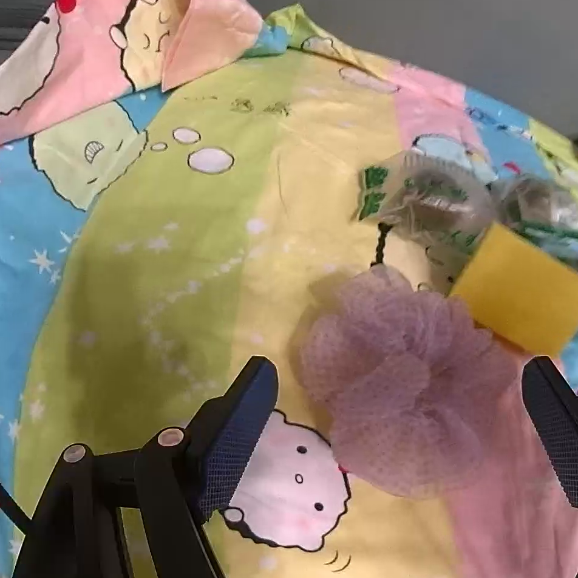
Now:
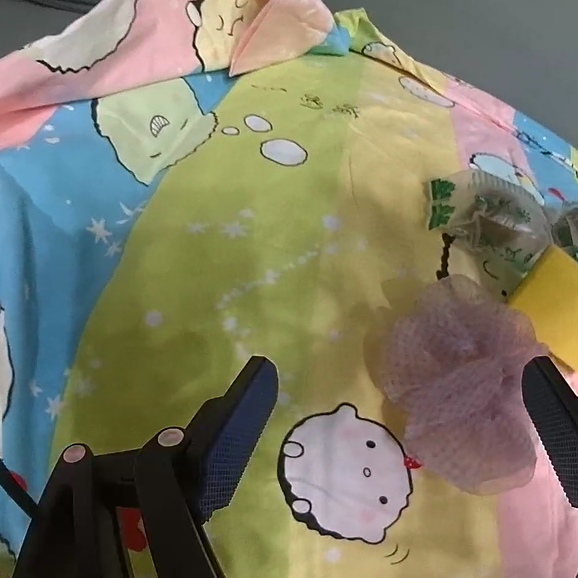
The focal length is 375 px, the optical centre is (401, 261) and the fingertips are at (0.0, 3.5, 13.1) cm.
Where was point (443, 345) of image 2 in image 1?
[366, 342]
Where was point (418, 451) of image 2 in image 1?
[346, 455]
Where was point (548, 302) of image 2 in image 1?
[495, 283]
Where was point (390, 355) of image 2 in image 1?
[310, 357]
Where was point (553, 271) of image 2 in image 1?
[497, 250]
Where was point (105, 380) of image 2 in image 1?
[53, 402]
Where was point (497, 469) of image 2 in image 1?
[438, 470]
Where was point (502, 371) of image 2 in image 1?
[436, 365]
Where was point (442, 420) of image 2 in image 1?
[371, 421]
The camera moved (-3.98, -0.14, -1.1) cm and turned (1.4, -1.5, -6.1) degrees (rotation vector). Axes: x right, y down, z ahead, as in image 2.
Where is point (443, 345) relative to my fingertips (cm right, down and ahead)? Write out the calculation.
Same point in image 1: (366, 342)
Lens distortion: small
Corrected for the turn = (366, 342) rotated by (-1.4, 1.5, 6.1) degrees = (367, 348)
Disparity in x = 367 - 443 = -76 px
Pixels from centre = 367 - 401 = -34 px
Depth = (focal length * move right - pixels from centre * move ahead) / disparity = (375 * (-3.98) - (-34) * (-1.1)) / (-76) = (-1492.5 - 37.4) / (-76) = -1529.9 / (-76) = 20.1 cm
Right of the camera = (x - centre x) * depth / focal length = (443 - 401) * 20.1 / 375 = 2.3 cm
Down from the camera = (y - centre y) * depth / focal length = (345 - 261) * 20.1 / 375 = 4.5 cm
From the fingertips = (right, down, depth) - fingertips = (2.3, 4.5, 20.1) - (0.0, 3.5, 13.1) = (2.3, 1.0, 7.0) cm
Would the fingertips close on that exact spot? no
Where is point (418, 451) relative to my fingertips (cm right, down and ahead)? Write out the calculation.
Same point in image 1: (346, 455)
Lens distortion: too large to triangulate
Estimated depth ≈ 16.1 cm
Right of the camera ≈ 0.8 cm
Down from the camera ≈ 9.0 cm
From the fingertips = (right, down, depth) - fingertips = (0.8, 9.0, 16.1) - (0.0, 3.5, 13.1) = (0.8, 5.5, 3.0) cm
Would the fingertips close on that exact spot? no
